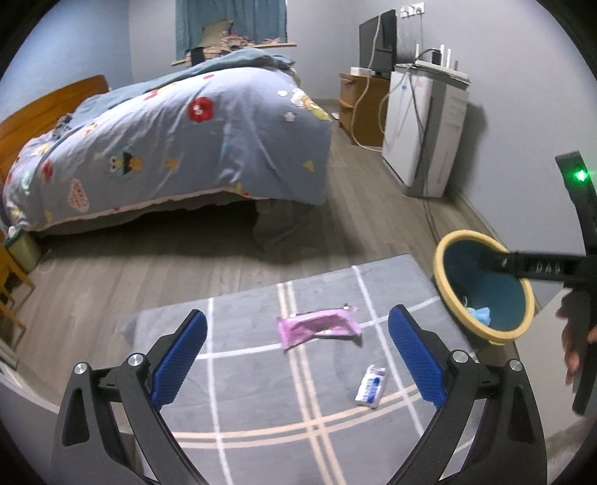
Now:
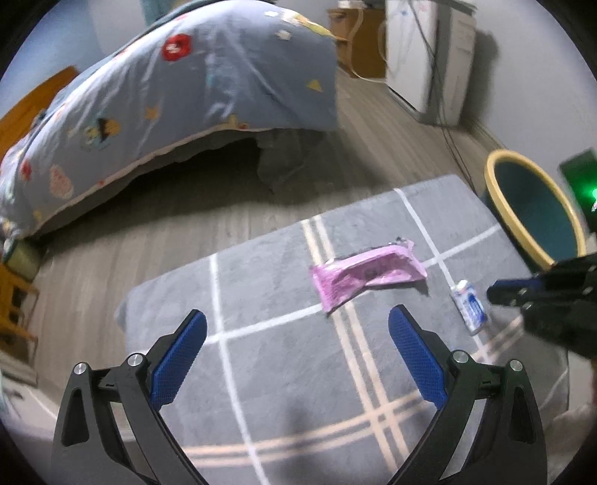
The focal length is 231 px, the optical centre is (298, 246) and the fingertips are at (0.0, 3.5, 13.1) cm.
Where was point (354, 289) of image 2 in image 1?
[306, 336]
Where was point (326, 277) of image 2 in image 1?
[287, 325]
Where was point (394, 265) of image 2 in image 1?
[336, 323]
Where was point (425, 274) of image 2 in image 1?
[359, 332]
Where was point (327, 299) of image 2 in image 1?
[286, 340]
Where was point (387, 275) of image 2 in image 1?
[331, 329]
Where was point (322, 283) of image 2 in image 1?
[284, 329]
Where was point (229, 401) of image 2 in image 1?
[208, 400]
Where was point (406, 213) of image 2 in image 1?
[357, 286]
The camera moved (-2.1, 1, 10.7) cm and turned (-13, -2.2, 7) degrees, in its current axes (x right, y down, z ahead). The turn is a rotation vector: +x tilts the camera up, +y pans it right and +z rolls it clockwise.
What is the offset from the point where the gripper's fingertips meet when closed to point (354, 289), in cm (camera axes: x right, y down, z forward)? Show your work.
In image 1: (306, 336)
Lens distortion: small
Corrected for the turn = (306, 336) rotated by (13, 2.2, -7) degrees = (321, 278)
Disparity in x = 321 - 354 = -33 px
Pixels from centre = 321 - 298 = 23 px
Depth = (focal length · move right - pixels from centre · move ahead) / disparity = (231 · (-2.1) - 23 · 10.7) / (-33) = (-485.1 - 246.1) / (-33) = -731.2 / (-33) = 22.2 cm
Right of the camera ≈ 5.6 cm
Down from the camera ≈ 4.3 cm
Offset = (right, down, depth) - fingertips = (5.6, 4.3, 22.2) - (0.0, 3.5, 13.1) = (5.6, 0.8, 9.1) cm
Would closing now pinch that exact spot? no
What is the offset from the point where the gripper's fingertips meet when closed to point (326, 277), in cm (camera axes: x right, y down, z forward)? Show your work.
In image 1: (287, 325)
Lens distortion: small
Corrected for the turn = (287, 325) rotated by (13, 2.2, -7) degrees = (302, 270)
Disparity in x = 302 - 326 = -24 px
Pixels from centre = 302 - 298 = 4 px
Depth = (focal length · move right - pixels from centre · move ahead) / disparity = (231 · (-2.1) - 4 · 10.7) / (-24) = (-485.1 - 42.8) / (-24) = -527.9 / (-24) = 22.0 cm
Right of the camera = (x - centre x) · depth / focal length = (326 - 298) · 22.0 / 231 = 2.7 cm
Down from the camera = (y - centre y) · depth / focal length = (277 - 246) · 22.0 / 231 = 3.0 cm
Offset = (right, down, depth) - fingertips = (2.7, 3.0, 22.0) - (0.0, 3.5, 13.1) = (2.7, -0.5, 8.9) cm
Would closing now pinch that exact spot? no
